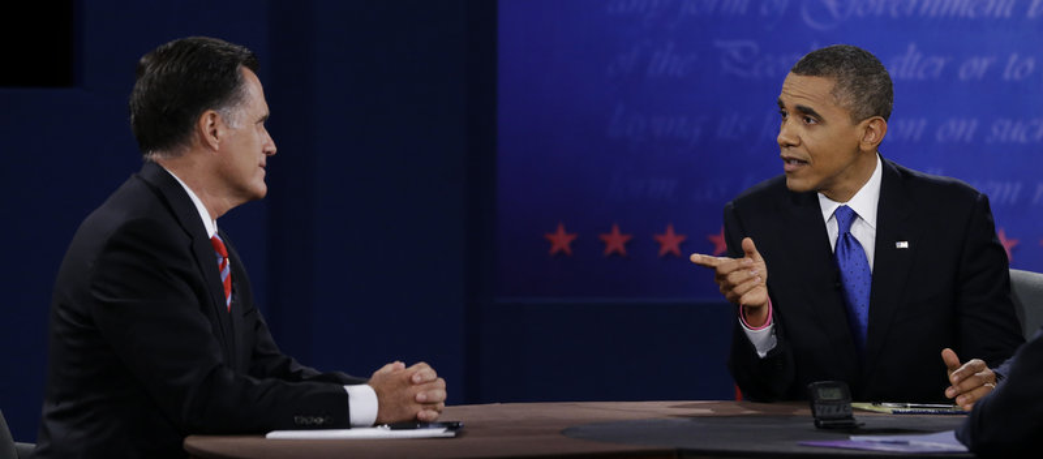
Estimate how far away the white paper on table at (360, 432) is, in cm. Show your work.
Edge pixels: (266, 433), (457, 432)
Real size ~ 24.8 cm
Apparent size = sqrt((457 - 266)**2 + (433 - 432)**2) = 191 px
Focal length ~ 3940 px
Distance = focal length * real size / apparent size = 3940 * 24.8 / 191 = 511.6 cm
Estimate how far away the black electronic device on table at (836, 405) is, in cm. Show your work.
Edge pixels: (809, 385), (858, 427)
Real size ~ 8.6 cm
Apparent size = sqrt((858 - 809)**2 + (427 - 385)**2) = 65 px
Distance = focal length * real size / apparent size = 3940 * 8.6 / 65 = 521.3 cm
